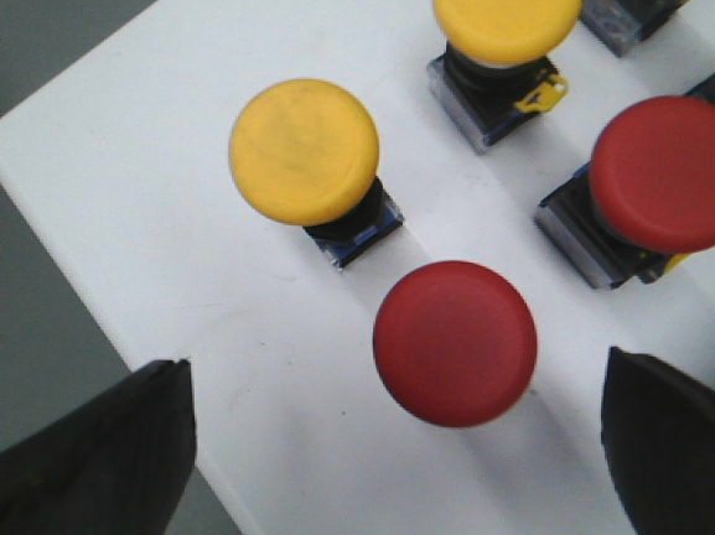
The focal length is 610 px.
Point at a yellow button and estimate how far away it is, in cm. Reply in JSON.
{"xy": [304, 149], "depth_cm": 14.9}
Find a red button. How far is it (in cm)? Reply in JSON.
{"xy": [455, 337], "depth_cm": 14.0}
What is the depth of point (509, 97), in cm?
19.1
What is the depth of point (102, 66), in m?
0.239
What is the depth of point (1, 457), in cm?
6.8
